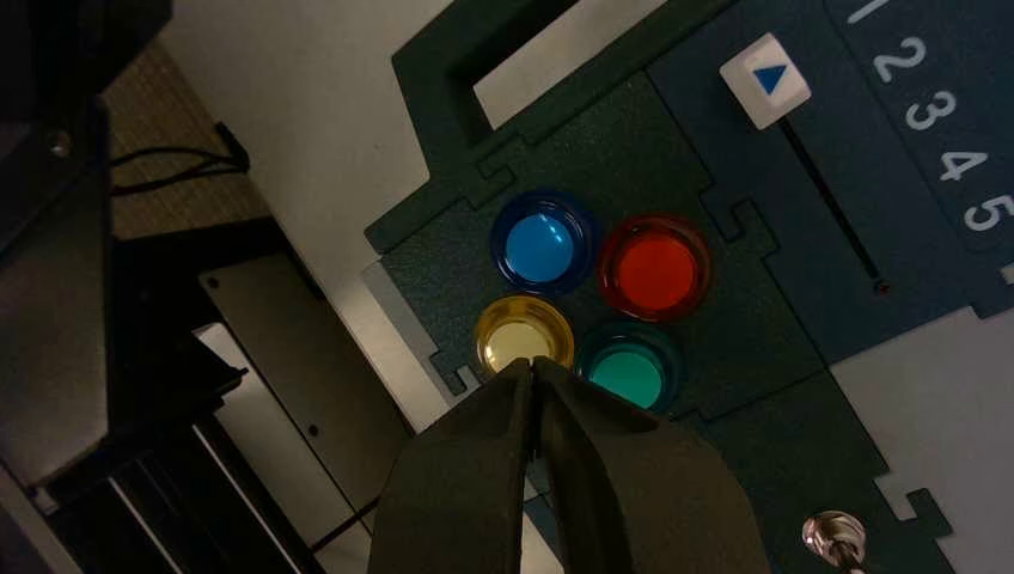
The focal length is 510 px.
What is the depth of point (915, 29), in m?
0.120
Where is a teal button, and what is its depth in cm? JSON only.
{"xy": [627, 374], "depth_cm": 15.0}
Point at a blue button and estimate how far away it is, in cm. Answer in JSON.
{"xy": [541, 245], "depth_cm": 14.8}
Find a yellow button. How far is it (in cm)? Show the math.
Position in the image: (524, 333)
Opposite edges: (474, 335), (571, 328)
Span in the image = sqrt((571 - 474)^2 + (335 - 328)^2) = 97 px
Real span: about 3.1 cm
Depth = focal length * real span / span in the image = 510 * 3.1 / 97 = 16.3 cm
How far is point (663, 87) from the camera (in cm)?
13.5
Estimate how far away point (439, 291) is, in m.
0.166
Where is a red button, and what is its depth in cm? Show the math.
Position in the image: (653, 267)
Opposite edges: (598, 267), (709, 267)
Span in the image = 709 - 598 = 111 px
Real span: about 3.0 cm
Depth = focal length * real span / span in the image = 510 * 3.0 / 111 = 13.8 cm
